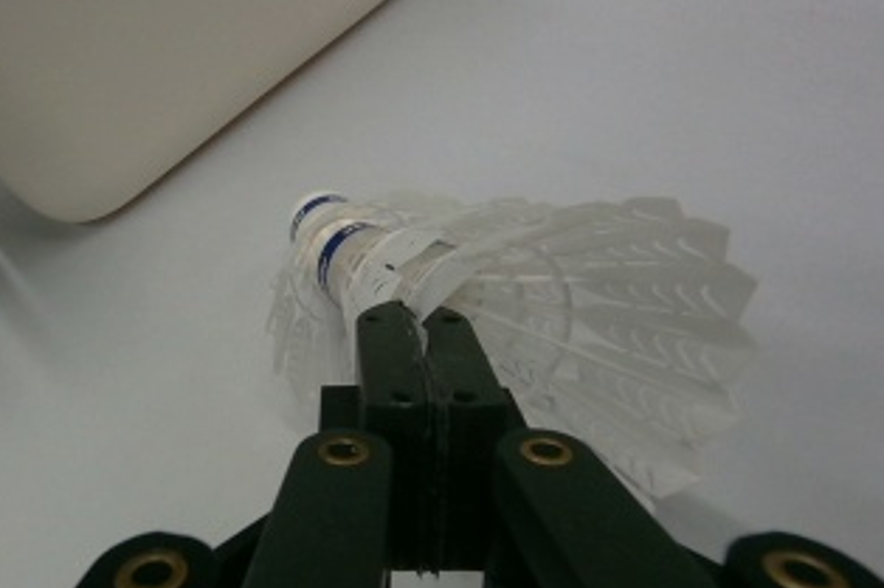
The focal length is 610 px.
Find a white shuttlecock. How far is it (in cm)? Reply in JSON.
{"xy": [598, 288], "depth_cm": 12.1}
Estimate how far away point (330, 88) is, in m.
0.289
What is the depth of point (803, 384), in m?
0.140
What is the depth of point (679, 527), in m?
0.113
